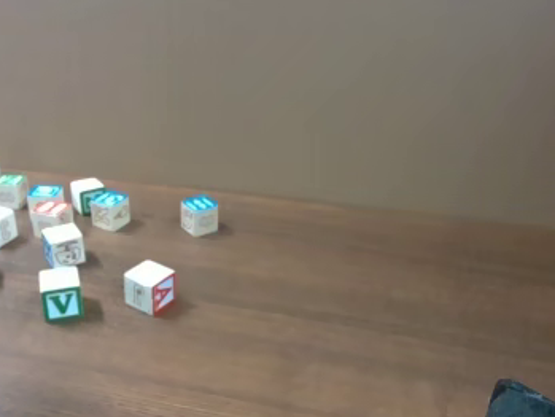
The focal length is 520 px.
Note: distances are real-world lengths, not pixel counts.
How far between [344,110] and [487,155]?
0.161 m

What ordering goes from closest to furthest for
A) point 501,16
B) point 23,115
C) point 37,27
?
1. point 501,16
2. point 37,27
3. point 23,115

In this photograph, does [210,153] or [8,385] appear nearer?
[8,385]

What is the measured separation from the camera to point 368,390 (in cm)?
34.9

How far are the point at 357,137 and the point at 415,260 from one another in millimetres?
154

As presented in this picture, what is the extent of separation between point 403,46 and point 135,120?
0.311m

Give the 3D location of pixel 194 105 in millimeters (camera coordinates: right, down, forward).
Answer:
(-96, -118, 592)

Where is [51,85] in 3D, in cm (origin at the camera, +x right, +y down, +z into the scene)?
(-27.3, -14.9, 60.4)

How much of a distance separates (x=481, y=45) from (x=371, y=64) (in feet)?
0.349

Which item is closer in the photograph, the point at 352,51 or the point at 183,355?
the point at 183,355

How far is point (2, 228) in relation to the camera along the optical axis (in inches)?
18.72

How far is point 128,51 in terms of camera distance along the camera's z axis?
22.63 inches

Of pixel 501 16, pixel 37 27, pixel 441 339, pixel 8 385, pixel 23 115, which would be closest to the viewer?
pixel 8 385

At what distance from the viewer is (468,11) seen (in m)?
0.516

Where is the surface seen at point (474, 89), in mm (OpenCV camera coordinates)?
(201, -122, 547)

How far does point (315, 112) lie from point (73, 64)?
0.943 ft

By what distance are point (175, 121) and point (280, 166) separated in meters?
0.134

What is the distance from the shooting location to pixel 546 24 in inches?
20.20

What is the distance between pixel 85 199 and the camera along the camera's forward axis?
1.745 ft

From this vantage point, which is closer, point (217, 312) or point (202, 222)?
point (217, 312)

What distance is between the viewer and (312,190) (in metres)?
0.617

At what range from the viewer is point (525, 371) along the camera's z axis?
0.380 metres

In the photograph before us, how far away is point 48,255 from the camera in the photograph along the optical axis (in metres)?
0.454
